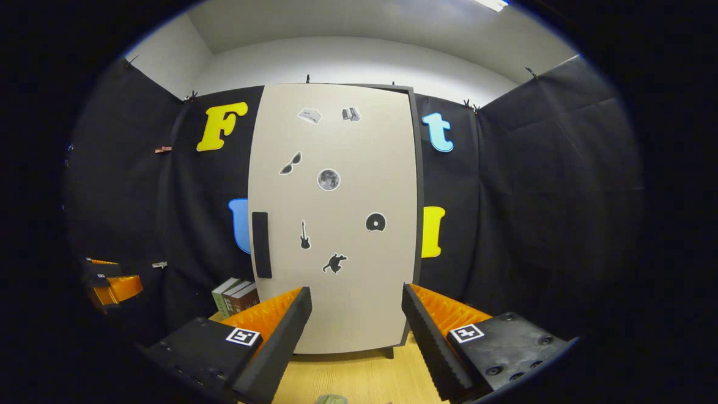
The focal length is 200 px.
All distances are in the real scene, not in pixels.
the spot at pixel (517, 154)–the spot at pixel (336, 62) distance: 1189 millimeters
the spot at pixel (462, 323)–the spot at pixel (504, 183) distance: 1007 millimeters
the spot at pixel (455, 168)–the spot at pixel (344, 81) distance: 860 millimeters
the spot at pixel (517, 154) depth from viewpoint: 691 millimeters
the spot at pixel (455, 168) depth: 933 millimeters
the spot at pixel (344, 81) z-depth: 963 millimeters
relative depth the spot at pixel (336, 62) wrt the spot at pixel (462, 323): 856 millimeters
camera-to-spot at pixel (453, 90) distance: 1116 millimeters
